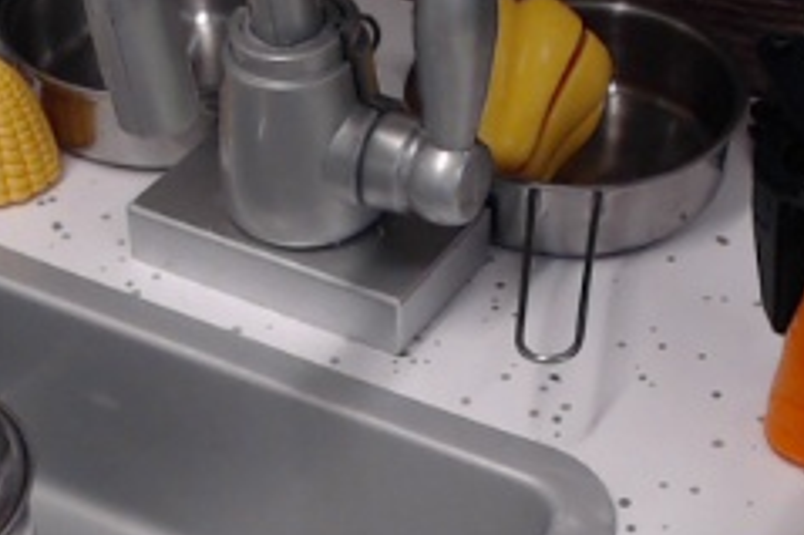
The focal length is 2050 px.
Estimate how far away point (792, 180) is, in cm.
48.6
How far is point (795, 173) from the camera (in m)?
0.487
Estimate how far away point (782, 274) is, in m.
0.508
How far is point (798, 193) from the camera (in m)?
0.487
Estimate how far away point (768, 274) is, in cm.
51.2
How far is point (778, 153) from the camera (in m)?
0.487
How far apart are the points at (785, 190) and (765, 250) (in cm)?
2.4
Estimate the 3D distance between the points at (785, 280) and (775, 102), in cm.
4.4
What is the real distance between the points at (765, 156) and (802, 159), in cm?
0.9
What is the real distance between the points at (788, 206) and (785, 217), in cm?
0.3
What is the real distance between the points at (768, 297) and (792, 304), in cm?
0.6
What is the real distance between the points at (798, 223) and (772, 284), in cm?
2.0
